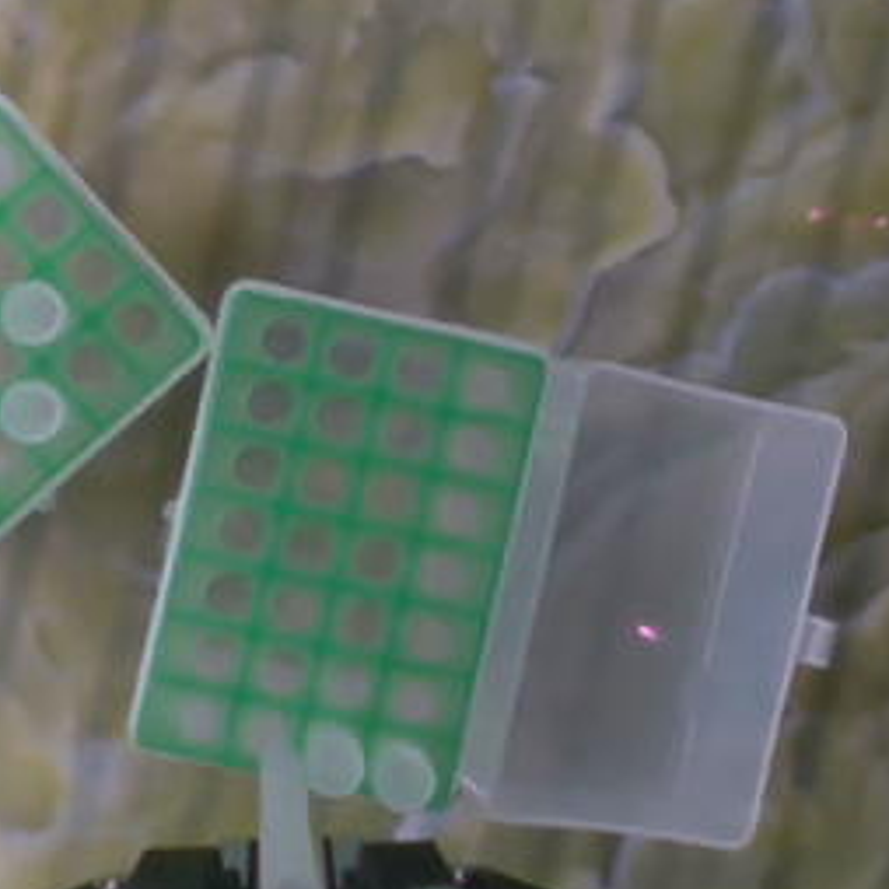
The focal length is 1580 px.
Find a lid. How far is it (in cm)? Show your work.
Location: (652, 635)
Edge pixels: (613, 827), (714, 394)
Span in the image = √((714 - 613)² + (827 - 394)²) = 445 px
Physical span ≈ 14.0 cm
Depth = focal length · physical span / span in the image = 1580 · 14.0 / 445 = 49.7 cm
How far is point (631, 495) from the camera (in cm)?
52.0
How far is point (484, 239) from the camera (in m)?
0.54
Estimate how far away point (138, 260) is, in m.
0.40
